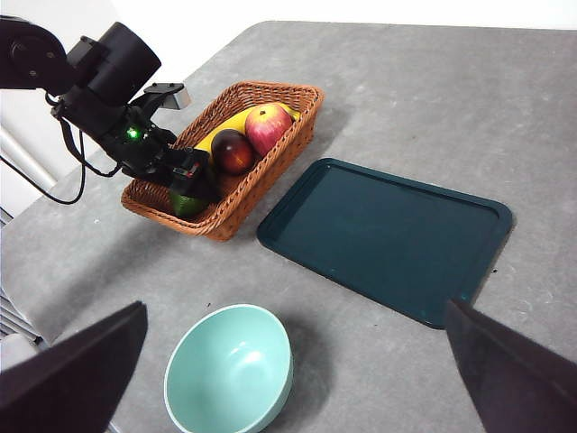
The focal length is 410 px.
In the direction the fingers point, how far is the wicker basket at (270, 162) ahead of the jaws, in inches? 15.9
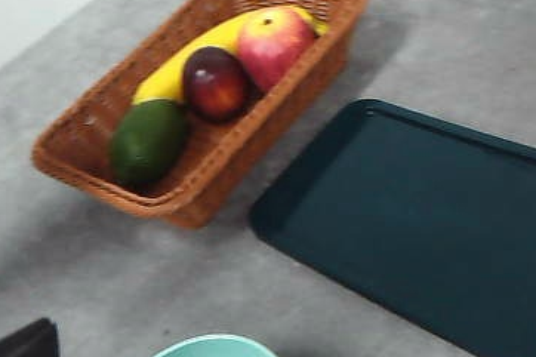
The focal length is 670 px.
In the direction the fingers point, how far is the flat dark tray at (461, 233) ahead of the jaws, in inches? 12.2
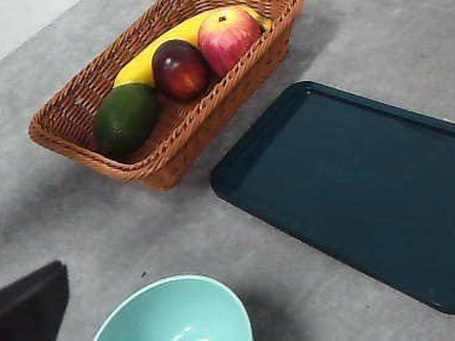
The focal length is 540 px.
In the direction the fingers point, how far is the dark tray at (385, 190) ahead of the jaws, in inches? 12.3
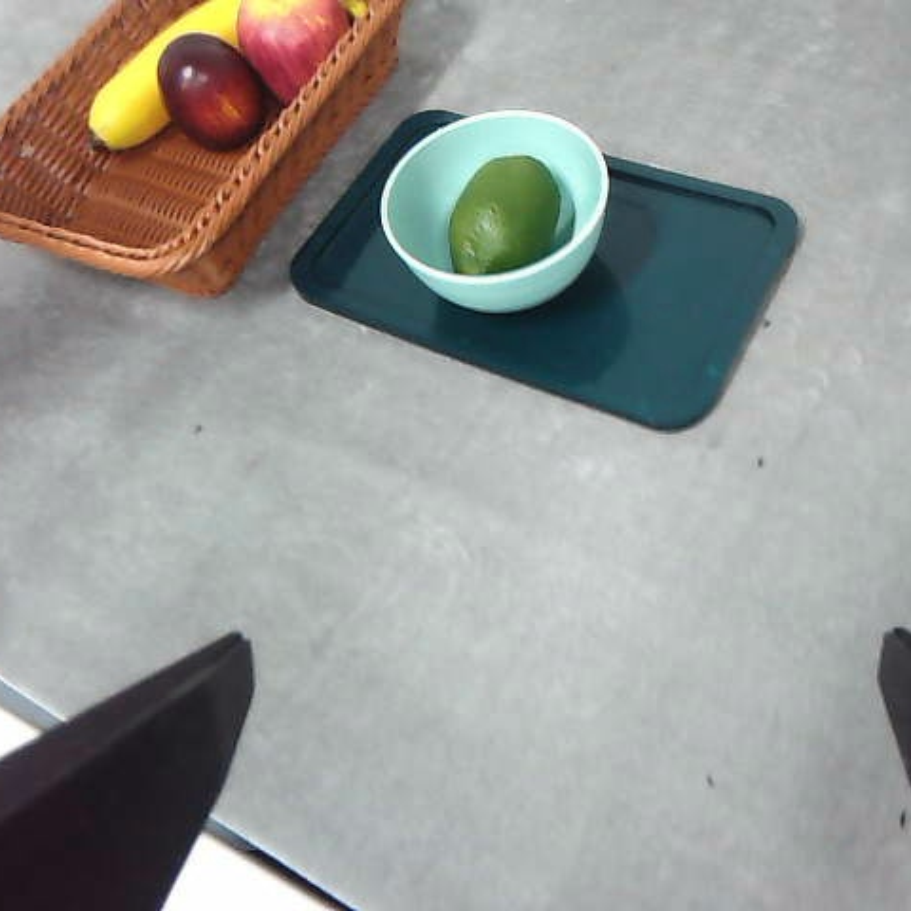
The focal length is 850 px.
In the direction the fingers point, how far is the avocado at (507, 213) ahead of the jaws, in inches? 13.9
